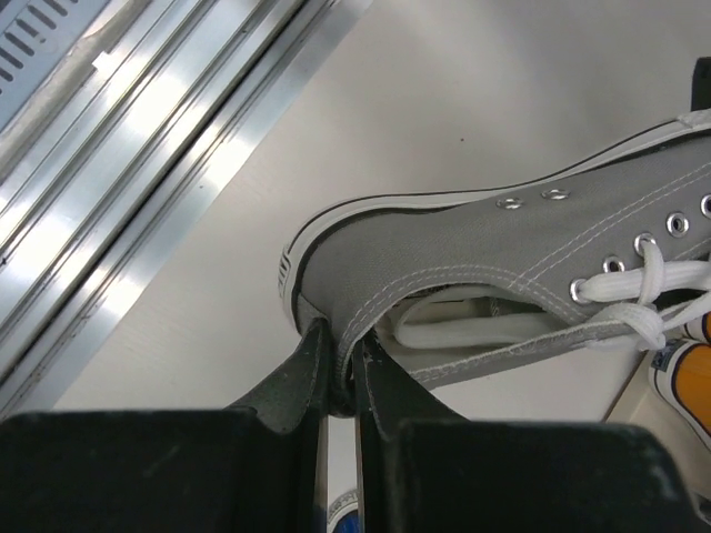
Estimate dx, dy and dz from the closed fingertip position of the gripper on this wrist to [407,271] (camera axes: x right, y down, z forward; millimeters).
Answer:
(19, -20, -20)

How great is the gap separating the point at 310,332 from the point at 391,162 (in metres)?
0.262

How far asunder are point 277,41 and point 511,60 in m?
0.203

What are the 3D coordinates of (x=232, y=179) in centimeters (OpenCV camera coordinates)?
(-9.3, -6.9, 32.9)

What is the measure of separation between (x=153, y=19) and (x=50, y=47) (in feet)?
0.222

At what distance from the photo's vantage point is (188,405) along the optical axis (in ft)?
1.134

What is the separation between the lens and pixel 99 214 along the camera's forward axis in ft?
1.004

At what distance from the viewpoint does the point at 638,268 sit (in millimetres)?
138

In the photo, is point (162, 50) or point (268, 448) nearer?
point (268, 448)

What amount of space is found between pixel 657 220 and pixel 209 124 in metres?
0.287

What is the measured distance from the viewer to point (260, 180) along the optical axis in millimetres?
335

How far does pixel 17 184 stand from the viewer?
28.8 centimetres

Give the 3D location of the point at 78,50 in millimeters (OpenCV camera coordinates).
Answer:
(-184, -146, 285)

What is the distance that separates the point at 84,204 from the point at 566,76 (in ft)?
1.361

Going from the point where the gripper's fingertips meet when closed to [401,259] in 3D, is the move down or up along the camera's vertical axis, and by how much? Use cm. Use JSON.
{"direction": "up", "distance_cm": 2.3}

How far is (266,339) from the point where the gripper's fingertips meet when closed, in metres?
0.220

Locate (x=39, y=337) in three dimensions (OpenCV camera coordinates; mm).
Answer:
(-227, 48, 309)

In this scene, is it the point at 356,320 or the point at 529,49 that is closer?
the point at 356,320

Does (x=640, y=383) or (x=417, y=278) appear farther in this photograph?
(x=640, y=383)

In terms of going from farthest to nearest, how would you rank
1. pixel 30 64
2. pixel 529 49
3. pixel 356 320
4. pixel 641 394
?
pixel 641 394, pixel 529 49, pixel 30 64, pixel 356 320

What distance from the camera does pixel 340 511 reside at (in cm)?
11.4

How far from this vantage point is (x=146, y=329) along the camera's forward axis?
32.8cm

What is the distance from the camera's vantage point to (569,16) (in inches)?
15.20

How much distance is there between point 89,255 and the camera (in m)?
0.308

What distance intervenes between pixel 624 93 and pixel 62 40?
47.2 cm

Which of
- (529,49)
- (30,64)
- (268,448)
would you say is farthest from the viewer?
(529,49)

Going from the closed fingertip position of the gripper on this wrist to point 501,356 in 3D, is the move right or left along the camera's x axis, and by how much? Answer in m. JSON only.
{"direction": "right", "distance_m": 0.052}
